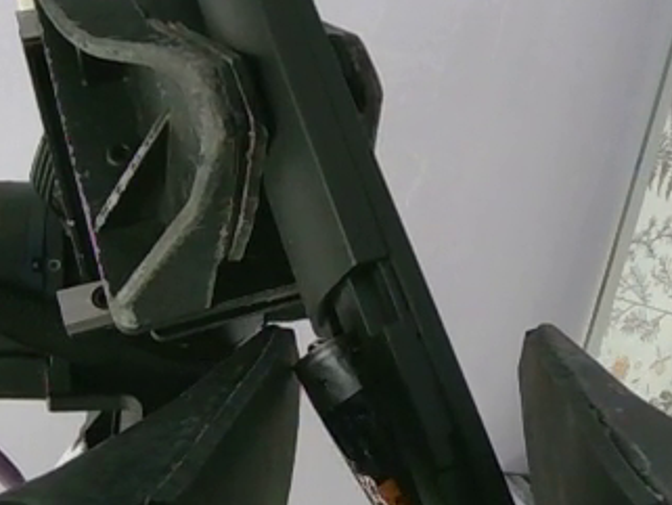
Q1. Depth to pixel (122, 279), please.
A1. 20.3 cm

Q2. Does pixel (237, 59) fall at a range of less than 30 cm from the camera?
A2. yep

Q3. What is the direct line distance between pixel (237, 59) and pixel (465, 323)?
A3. 65.4 cm

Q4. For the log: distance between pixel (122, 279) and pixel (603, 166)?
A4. 64.7 cm

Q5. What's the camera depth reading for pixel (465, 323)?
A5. 77.8 cm

